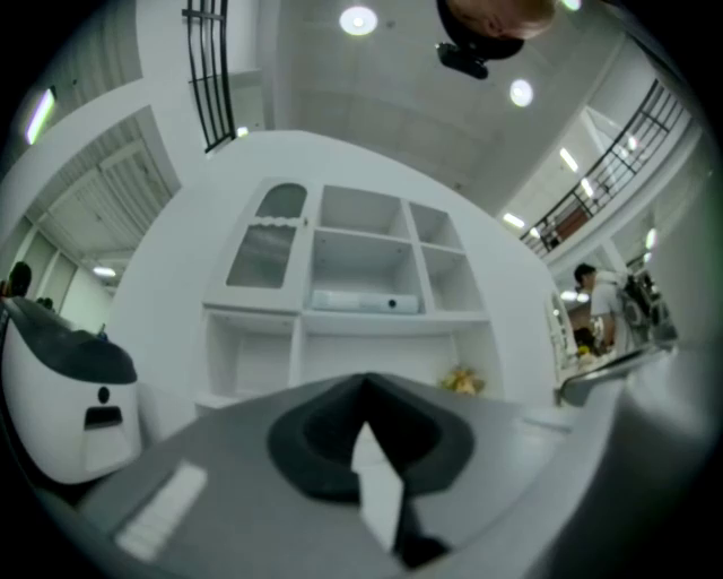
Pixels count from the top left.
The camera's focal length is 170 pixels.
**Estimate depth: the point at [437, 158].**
4.37m.

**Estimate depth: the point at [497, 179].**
3.79m.

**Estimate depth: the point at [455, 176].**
4.83m.

